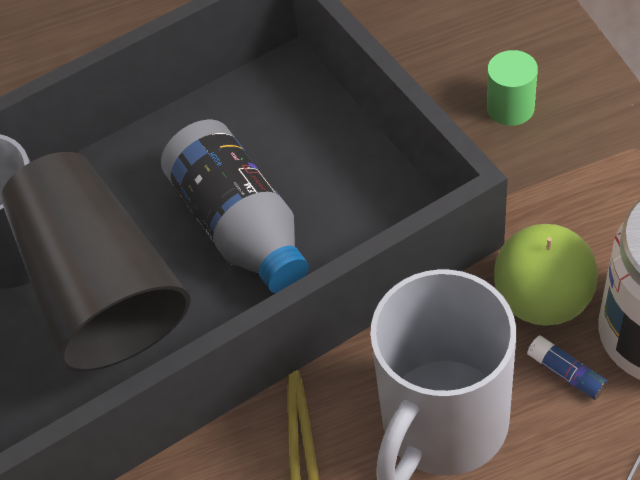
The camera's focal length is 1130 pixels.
<question>What's the camera depth reading for the battery @ (567, 367) in millimeters?</question>
<answer>685mm</answer>
<question>Can you tell how far the bottle @ (234, 202) is from the camera in millimeters?</question>
<answer>728mm</answer>
<question>Range to the cup @ (89, 264) in millimeters?</question>
<answer>629mm</answer>
